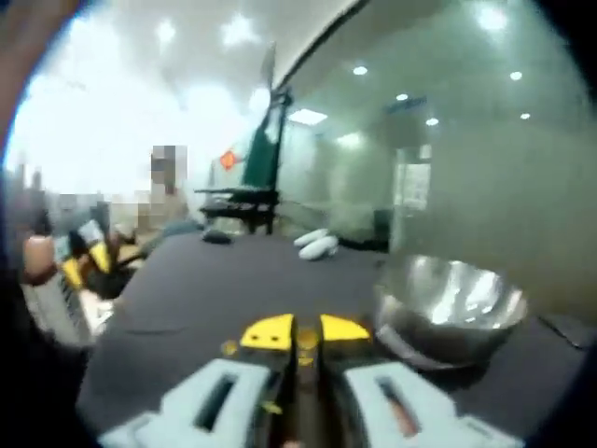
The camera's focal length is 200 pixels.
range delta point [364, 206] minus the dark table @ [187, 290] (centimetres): 53
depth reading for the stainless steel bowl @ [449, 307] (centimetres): 19
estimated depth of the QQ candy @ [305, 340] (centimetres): 20
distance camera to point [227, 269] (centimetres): 38
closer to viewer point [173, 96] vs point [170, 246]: point [170, 246]
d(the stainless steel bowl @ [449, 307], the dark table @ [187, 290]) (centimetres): 39
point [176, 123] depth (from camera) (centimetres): 253
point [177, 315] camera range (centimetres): 20
